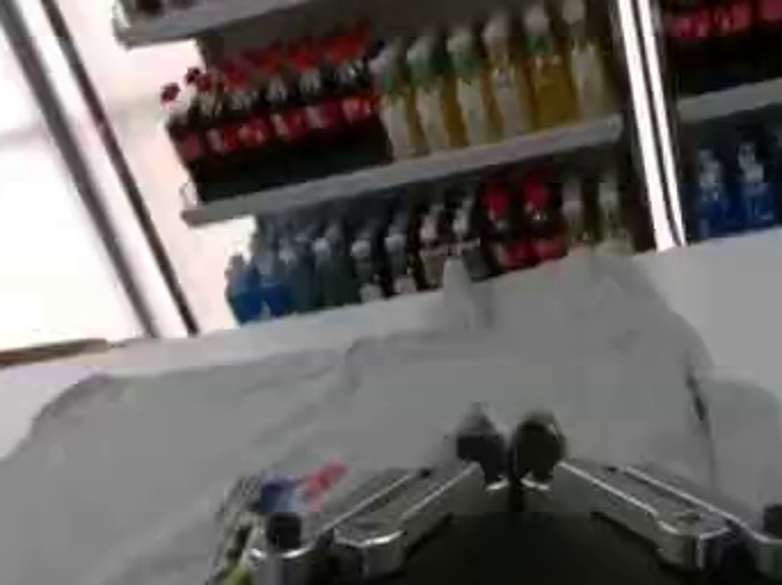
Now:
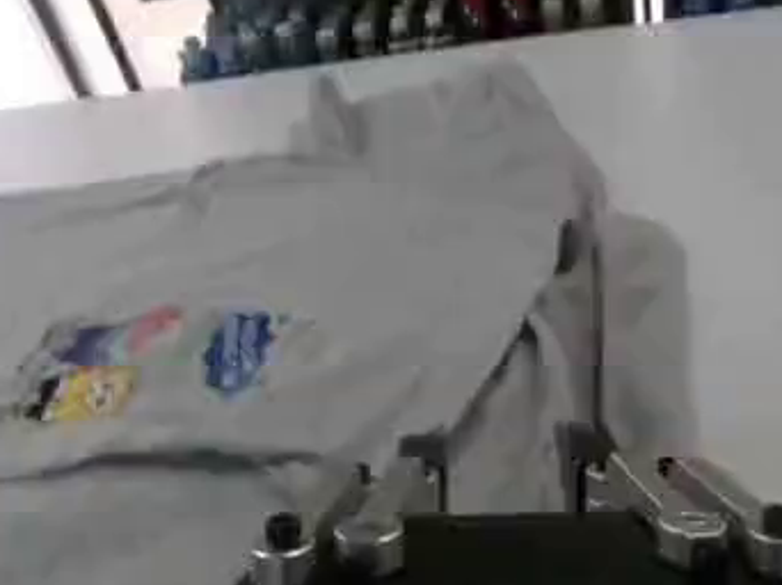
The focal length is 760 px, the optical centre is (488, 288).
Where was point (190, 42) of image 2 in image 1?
[236, 260]
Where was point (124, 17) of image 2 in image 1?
[175, 244]
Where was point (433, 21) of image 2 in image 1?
[460, 228]
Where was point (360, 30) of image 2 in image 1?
[391, 241]
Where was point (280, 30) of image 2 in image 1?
[318, 245]
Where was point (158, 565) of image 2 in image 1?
out of view
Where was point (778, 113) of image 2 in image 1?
out of view
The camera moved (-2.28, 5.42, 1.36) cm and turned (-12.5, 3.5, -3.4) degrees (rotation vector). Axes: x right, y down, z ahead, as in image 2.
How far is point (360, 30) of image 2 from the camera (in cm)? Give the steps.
In image 1: (391, 241)
Lens distortion: small
With the camera's turn undone = (391, 241) rotated by (12.5, -3.5, 3.4) degrees = (347, 61)
Shift in y = 61 - 30 = 31 px
Pixels from centre = 61 - 288 = -227 px
Depth = (focal length * move down - pixels from centre * move ahead) / shift = (760 * 5.42 - (-227) * 1.36) / 31 = (4119.2 - (-308.72)) / 31 = 4427.92 / 31 = 142.8 cm
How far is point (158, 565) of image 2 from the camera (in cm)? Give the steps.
In image 1: out of view, so can't triangulate
Estimated depth ≈ 29.1 cm
